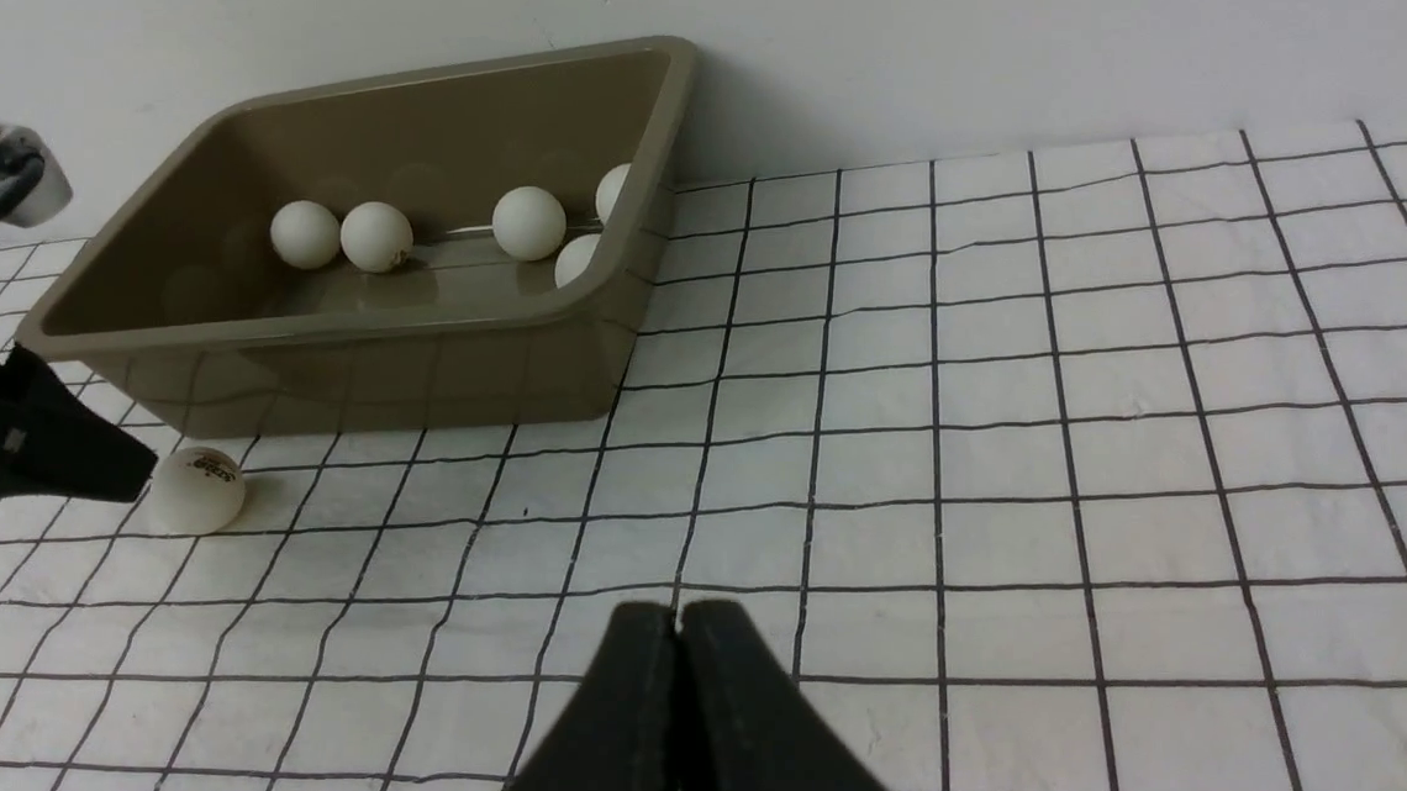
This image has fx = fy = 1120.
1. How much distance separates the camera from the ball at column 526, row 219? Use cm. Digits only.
59.5
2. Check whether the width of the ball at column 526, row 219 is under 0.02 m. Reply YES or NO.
NO
